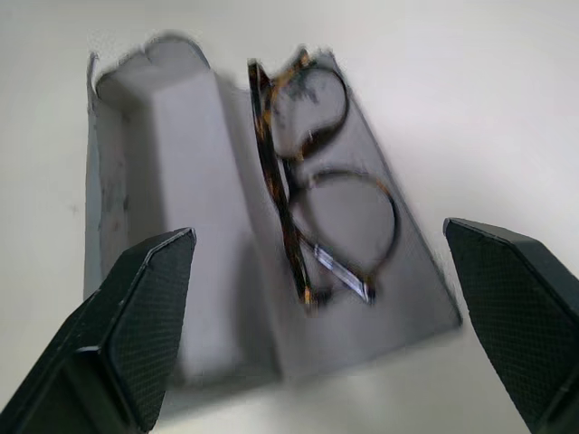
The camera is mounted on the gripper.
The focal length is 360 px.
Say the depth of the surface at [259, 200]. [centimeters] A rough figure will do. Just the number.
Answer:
16
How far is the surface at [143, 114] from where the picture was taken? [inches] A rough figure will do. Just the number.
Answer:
7
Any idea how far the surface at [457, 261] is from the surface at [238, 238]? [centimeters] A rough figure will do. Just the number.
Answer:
8
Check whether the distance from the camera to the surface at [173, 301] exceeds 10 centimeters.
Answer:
no
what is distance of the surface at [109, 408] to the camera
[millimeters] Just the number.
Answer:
60
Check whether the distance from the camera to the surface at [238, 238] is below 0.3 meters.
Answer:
yes
